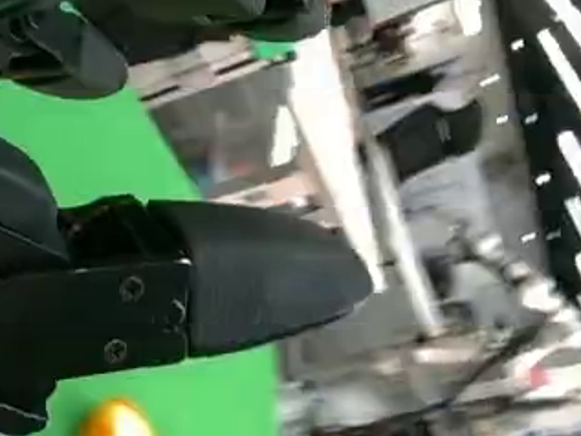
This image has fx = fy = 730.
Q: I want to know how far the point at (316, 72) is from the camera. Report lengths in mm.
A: The depth is 1532 mm.
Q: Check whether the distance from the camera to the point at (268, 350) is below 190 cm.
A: Yes
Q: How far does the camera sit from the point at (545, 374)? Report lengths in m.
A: Roughly 2.655 m.
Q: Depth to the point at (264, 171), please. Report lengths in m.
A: Close to 1.452 m.
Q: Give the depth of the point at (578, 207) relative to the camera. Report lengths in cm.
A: It's 546.0 cm away.
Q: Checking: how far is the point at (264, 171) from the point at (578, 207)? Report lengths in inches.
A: Looks like 177.7 in.
